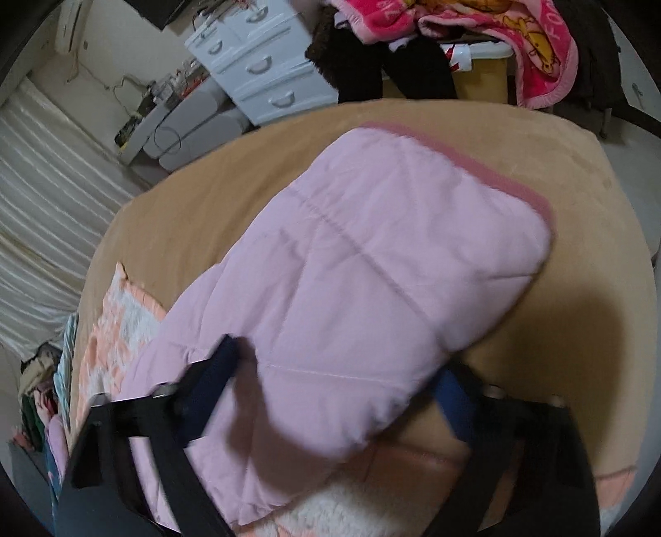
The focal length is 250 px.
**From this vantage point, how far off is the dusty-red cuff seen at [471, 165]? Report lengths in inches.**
about 4.0in

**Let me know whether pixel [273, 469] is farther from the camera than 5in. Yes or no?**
no

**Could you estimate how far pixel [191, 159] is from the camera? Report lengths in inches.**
about 54.3in

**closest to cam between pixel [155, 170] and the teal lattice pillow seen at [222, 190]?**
teal lattice pillow not found

